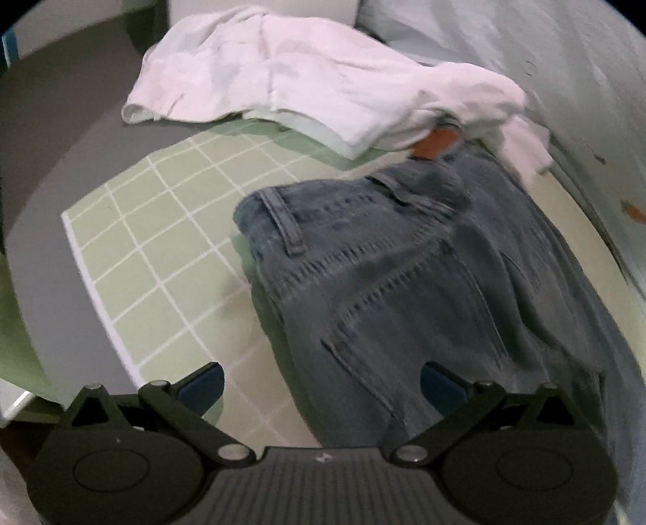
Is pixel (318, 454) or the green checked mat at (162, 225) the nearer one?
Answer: pixel (318, 454)
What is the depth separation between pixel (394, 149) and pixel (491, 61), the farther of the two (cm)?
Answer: 9.9 centimeters
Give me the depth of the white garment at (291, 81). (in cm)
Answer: 23.6 centimeters
